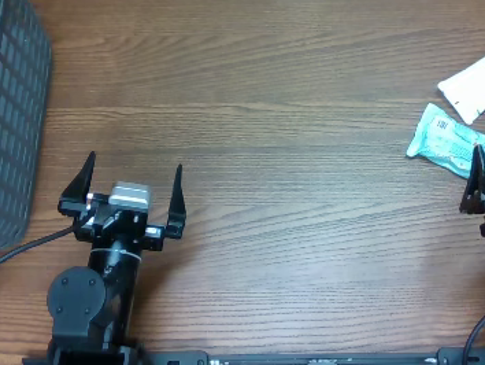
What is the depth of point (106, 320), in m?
0.625
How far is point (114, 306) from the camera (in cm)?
63.2
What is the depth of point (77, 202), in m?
0.703
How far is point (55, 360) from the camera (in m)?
0.651
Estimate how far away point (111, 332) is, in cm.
66.0
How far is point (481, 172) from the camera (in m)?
0.700
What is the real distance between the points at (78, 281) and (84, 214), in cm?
10.5
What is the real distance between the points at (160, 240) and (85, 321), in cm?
13.9
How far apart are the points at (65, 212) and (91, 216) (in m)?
0.042
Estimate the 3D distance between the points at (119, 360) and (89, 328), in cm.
8.0
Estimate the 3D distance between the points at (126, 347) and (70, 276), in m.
0.107
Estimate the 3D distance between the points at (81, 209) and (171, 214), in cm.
10.0
